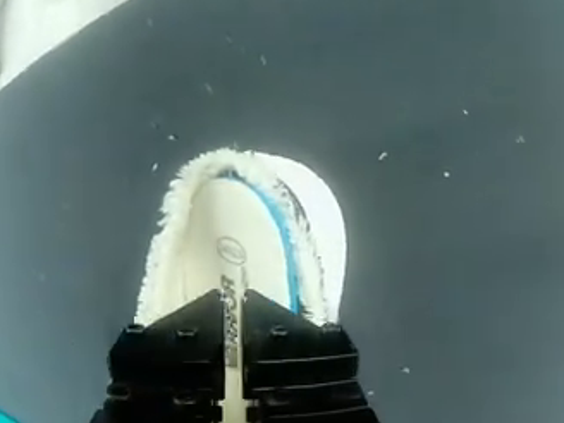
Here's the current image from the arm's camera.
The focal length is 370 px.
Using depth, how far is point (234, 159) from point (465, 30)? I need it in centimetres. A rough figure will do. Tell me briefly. ~13 centimetres
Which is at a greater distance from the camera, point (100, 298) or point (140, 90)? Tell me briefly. Point (100, 298) is the more distant one.
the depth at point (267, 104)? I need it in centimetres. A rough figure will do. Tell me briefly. Around 17 centimetres.
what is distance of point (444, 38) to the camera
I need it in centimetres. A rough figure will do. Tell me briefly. Somewhere near 15 centimetres.
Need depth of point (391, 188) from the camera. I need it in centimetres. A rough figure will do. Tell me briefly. 16 centimetres from the camera.
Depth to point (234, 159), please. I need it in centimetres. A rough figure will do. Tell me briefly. I'd estimate 13 centimetres.
